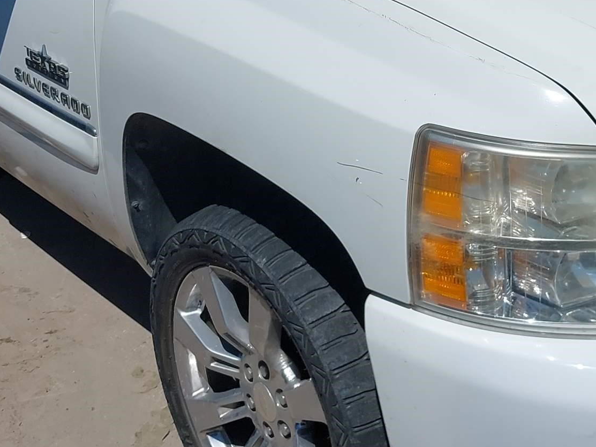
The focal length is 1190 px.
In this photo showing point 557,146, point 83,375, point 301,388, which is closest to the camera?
point 557,146

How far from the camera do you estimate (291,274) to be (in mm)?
2333

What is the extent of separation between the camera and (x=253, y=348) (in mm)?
2541

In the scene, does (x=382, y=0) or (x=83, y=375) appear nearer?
(x=382, y=0)

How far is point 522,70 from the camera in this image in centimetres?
188

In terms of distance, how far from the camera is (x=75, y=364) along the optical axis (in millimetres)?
3660

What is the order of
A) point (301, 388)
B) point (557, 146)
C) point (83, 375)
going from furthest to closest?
point (83, 375)
point (301, 388)
point (557, 146)

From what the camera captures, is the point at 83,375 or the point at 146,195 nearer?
the point at 146,195

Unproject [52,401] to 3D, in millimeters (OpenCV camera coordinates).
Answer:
(-683, 495, 3497)

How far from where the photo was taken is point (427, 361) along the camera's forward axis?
1963 millimetres

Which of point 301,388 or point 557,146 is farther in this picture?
point 301,388

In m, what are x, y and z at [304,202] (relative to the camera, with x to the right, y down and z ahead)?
(0.01, -0.04, 2.15)

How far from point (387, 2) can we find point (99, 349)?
6.39ft

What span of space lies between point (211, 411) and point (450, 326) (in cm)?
97

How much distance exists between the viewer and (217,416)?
9.07 feet

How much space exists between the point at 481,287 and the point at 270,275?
1.78 ft

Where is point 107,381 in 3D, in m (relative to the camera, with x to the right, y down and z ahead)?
(-0.54, 0.45, 3.56)

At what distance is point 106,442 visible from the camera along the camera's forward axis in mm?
3290

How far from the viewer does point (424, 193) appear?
6.32ft

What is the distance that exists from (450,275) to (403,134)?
24 cm

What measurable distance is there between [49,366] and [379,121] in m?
1.98

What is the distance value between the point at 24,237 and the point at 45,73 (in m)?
1.59

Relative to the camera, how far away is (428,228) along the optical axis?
1935mm
